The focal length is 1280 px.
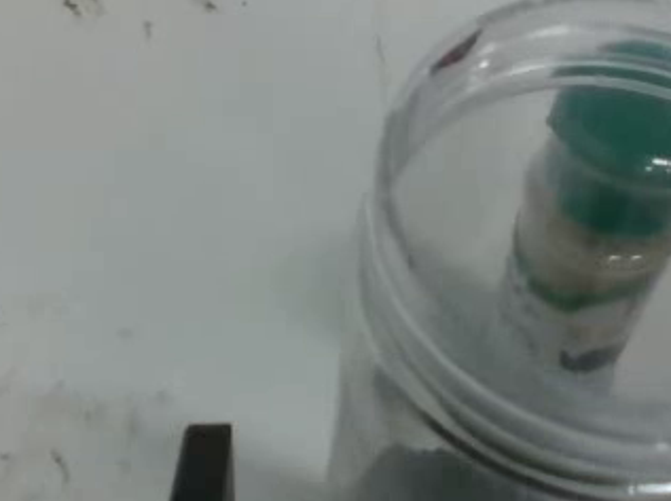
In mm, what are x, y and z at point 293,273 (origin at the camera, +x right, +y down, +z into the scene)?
(-12, 6, 350)

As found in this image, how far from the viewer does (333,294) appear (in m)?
0.35

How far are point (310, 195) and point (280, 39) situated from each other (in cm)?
6.2

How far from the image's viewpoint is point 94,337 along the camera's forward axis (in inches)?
13.19

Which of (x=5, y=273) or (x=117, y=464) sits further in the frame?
(x=5, y=273)

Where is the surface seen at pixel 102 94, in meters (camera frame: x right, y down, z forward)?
(-0.070, -0.047, 0.385)

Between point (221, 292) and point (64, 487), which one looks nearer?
point (64, 487)

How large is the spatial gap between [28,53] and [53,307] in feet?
0.31

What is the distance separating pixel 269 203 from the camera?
0.36 meters

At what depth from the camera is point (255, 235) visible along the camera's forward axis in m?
0.36

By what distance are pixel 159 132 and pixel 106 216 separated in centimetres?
3.4

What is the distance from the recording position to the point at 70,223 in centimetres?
35.6

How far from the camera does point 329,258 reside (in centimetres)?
35.3

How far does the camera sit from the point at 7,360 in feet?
1.08

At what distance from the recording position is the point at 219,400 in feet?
1.07

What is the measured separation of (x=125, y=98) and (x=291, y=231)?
0.07m

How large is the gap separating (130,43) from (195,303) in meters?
0.10

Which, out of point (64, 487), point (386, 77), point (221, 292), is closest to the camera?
point (64, 487)

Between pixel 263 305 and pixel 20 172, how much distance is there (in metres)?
0.08

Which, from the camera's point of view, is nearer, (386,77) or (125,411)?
(125,411)

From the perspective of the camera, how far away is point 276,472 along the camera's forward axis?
314mm

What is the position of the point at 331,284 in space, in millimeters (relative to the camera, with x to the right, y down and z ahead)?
(-1, 9, 348)

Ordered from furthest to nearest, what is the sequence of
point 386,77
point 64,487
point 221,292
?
point 386,77 > point 221,292 > point 64,487
